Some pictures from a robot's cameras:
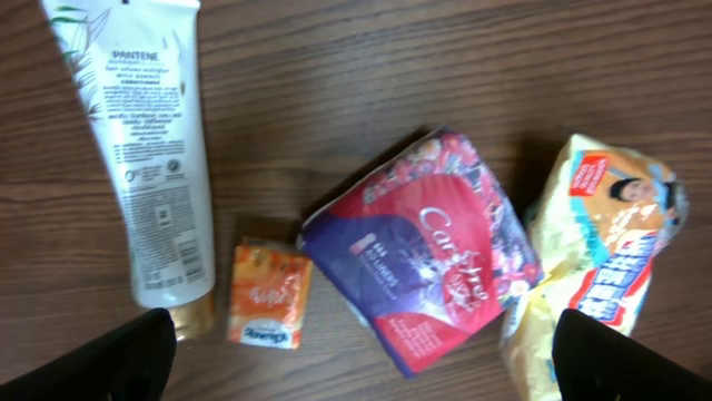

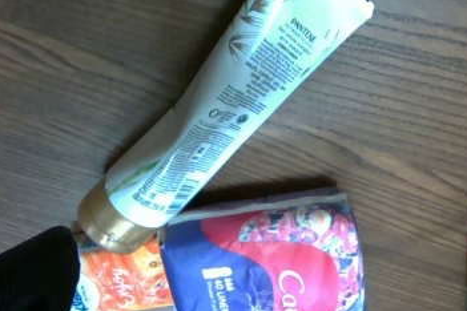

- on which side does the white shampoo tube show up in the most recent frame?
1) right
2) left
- 1
